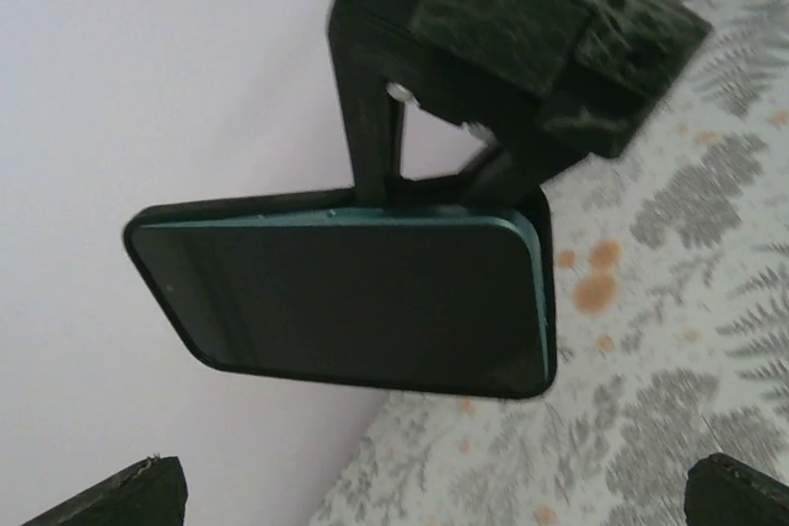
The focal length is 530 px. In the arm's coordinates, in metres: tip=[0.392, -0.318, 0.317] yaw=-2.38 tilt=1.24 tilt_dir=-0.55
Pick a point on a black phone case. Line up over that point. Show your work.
Black phone case: at (434, 191)
Going straight down, the gripper lands: below the picture
Gap right in the picture ≈ 0.000 m
Gap up in the picture ≈ 0.086 m
Picture right, in the arm's axes = (cos(yaw), sin(yaw)) = (cos(-2.38), sin(-2.38)) = (-0.724, -0.690)
Picture up, in the arm's axes = (-sin(yaw), cos(yaw)) = (0.690, -0.724)
Move = gap right × picture right + gap up × picture up = 0.000 × (-0.724, -0.690) + 0.086 × (0.690, -0.724) = (0.059, -0.062) m
New position = tip + move = (0.392, -0.318) + (0.059, -0.062) = (0.451, -0.380) m
Length of the move = √(0.059² + (-0.062)²) = 0.086 m
Lined up already (within 0.02 m)? 0.086 ≥ 0.02, so no
